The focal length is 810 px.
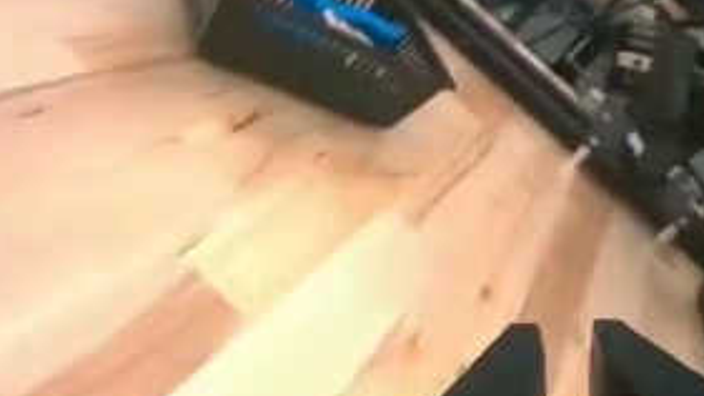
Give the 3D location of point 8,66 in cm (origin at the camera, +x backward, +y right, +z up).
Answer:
(-35.5, -13.5, 5.3)

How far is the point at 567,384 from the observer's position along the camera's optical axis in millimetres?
423

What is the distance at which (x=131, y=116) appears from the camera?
37.7 centimetres

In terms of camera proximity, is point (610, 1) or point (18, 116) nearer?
point (18, 116)

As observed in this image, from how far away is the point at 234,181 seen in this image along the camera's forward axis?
1.269 feet

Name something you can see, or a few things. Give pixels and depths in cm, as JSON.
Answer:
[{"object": "tray", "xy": [306, 48], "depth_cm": 45.4}]

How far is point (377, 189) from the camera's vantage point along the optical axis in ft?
1.507

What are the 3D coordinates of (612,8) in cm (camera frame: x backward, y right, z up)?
(-181.4, 60.2, 44.0)

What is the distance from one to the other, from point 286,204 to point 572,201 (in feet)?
1.033

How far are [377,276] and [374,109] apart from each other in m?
0.138

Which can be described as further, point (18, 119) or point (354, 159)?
point (354, 159)

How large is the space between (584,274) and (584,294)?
0.090 feet

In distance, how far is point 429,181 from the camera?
507 millimetres

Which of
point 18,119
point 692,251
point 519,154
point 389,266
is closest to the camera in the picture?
point 18,119

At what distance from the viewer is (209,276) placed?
1.080ft

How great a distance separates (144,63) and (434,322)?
187mm

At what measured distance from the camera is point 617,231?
642 millimetres

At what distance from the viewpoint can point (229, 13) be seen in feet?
1.415
